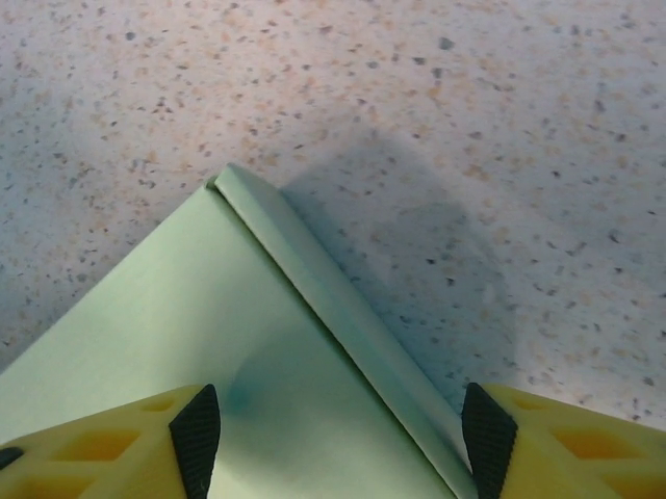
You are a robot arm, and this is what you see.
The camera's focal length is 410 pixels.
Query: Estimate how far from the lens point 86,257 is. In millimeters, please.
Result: Approx. 151 mm
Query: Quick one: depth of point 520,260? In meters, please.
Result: Approx. 0.121 m
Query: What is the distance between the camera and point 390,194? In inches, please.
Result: Approx. 5.1 in
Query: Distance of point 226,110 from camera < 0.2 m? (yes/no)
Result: Yes
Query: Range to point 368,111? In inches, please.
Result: Approx. 5.1 in
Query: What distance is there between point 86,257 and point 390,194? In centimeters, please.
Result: Approx. 11.4 cm
